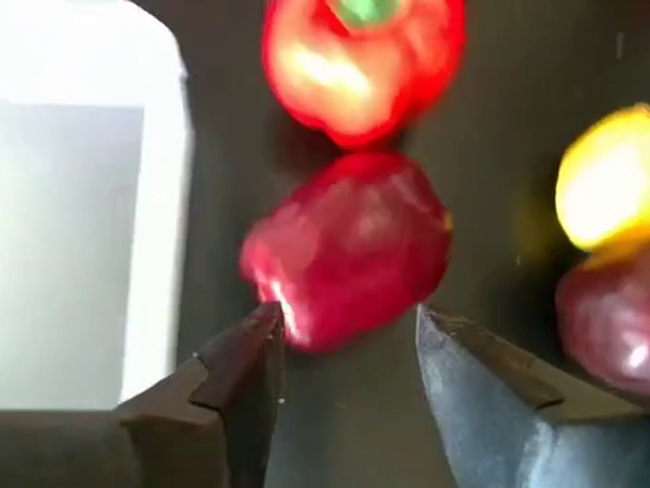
| the spot at pixel (81, 176) or the spot at pixel (285, 56) farther away | spot at pixel (81, 176) |
| camera depth of the spot at pixel (595, 384) (mm) | 215 |
| the spot at pixel (517, 258) range from camera (mm) | 228 |
| distance between the spot at pixel (557, 84) and the spot at pixel (461, 399) (mm) | 226 |
